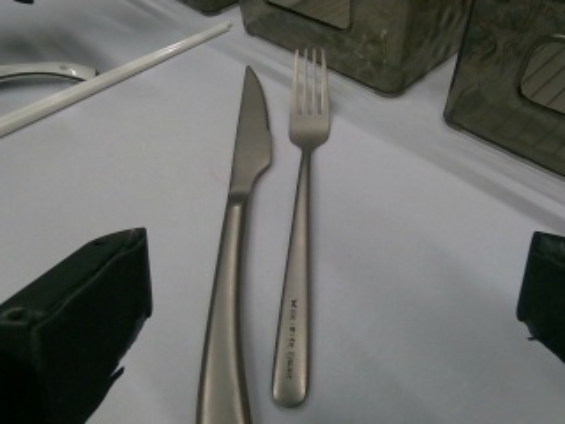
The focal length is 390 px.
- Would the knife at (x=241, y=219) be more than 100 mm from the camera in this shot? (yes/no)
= yes
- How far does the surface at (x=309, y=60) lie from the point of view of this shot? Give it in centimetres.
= 26
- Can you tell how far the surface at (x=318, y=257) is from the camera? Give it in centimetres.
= 17
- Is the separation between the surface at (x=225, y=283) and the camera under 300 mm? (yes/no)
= yes
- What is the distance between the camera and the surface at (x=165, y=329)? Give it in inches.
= 6
